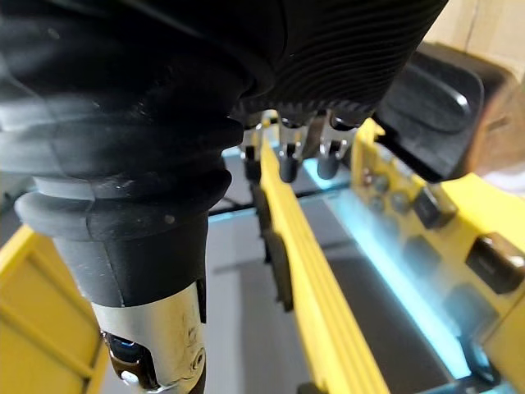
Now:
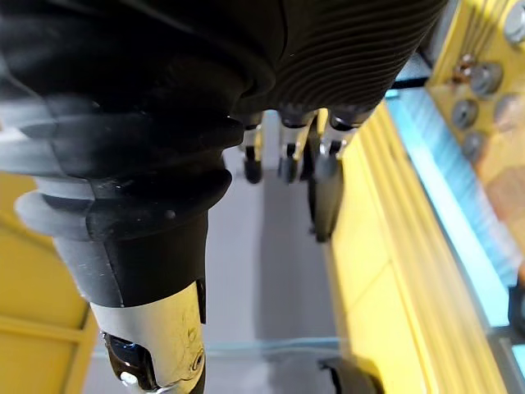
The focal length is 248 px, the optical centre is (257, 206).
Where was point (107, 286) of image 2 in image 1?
on the gripper
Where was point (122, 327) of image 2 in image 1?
on the gripper
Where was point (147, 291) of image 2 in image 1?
on the gripper
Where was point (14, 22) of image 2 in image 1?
on the gripper
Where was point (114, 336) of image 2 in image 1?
on the gripper
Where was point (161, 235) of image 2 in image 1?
on the gripper
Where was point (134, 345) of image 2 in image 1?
on the gripper
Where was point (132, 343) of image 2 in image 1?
on the gripper
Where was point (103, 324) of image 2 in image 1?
on the gripper
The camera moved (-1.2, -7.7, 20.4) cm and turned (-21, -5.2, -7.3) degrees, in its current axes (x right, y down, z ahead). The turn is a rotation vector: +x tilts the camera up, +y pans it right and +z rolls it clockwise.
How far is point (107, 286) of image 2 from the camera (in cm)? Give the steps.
In image 1: it moves with the camera, so can't triangulate
Depth ≈ 6.6 cm
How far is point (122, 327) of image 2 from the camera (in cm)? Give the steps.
In image 1: it moves with the camera, so can't triangulate
Depth ≈ 7.2 cm
